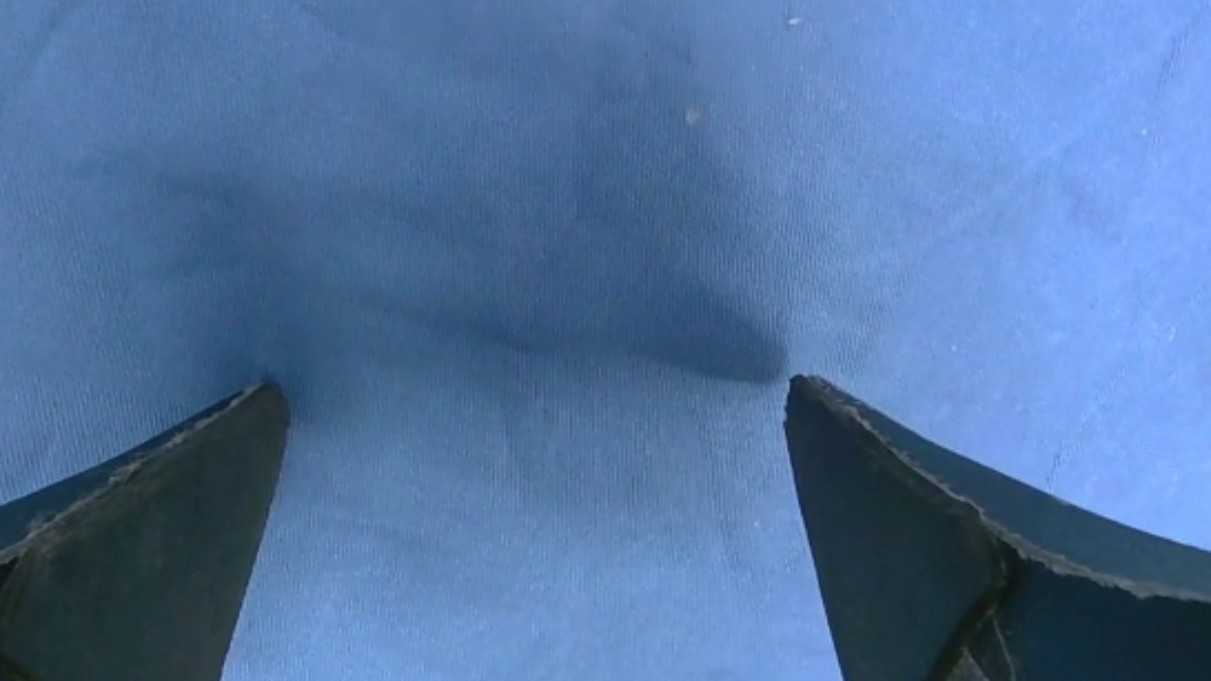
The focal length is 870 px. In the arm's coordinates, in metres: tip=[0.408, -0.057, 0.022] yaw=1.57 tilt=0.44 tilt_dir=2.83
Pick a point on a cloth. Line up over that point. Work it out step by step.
Cloth: at (526, 87)
Where the gripper would land: (530, 375)
Gap right in the picture ~ 0.001 m
Gap up in the picture ~ 0.051 m
Picture right, in the arm's axes = (cos(yaw), sin(yaw)) = (cos(1.57), sin(1.57)) = (0.001, 1.000)
Picture up, in the arm's axes = (-sin(yaw), cos(yaw)) = (-1.000, 0.001)
Move = gap right * picture right + gap up * picture up = 0.001 * (0.001, 1.000) + 0.051 * (-1.000, 0.001) = (-0.051, 0.001) m
Target = tip + move = (0.408, -0.057) + (-0.051, 0.001) = (0.357, -0.056) m
Length of the move = sqrt((-0.051)**2 + 0.001**2) = 0.051 m
Lined up already (within 0.02 m)? 0.051 >= 0.02, so no
